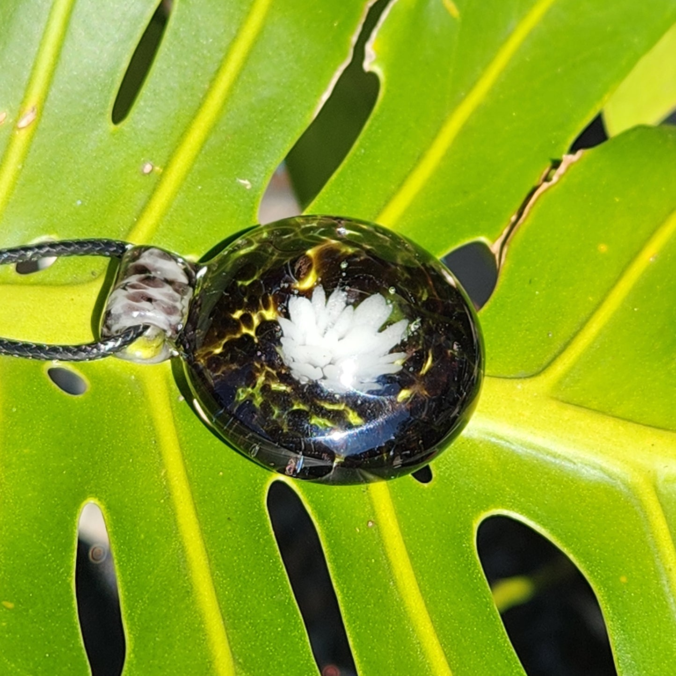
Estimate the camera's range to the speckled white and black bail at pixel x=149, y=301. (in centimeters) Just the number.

14.7

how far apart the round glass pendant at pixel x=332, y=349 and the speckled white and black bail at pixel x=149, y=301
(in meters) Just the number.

0.022

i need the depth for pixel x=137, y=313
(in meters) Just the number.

0.147

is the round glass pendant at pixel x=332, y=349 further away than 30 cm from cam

nope

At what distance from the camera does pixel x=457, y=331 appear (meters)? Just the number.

0.148

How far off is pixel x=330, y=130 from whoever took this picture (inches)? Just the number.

8.0

